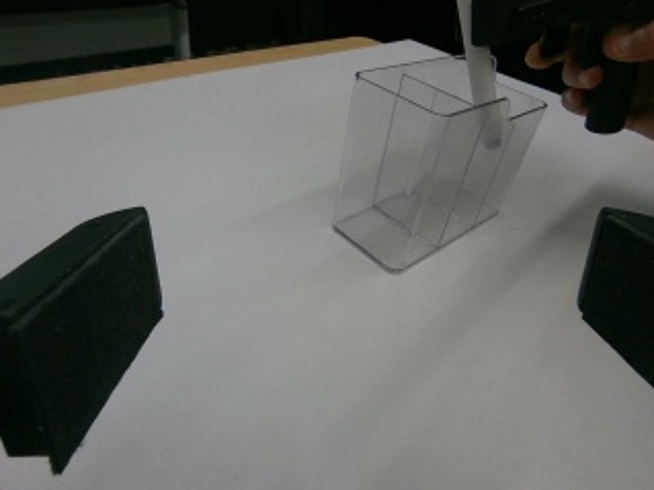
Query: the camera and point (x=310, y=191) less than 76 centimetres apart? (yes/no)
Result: Yes.
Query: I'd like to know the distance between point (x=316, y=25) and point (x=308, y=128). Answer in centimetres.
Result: 166.3
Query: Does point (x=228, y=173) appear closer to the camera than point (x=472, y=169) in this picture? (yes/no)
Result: No.
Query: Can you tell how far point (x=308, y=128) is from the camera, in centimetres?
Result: 41.5
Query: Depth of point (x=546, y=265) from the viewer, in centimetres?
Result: 29.3
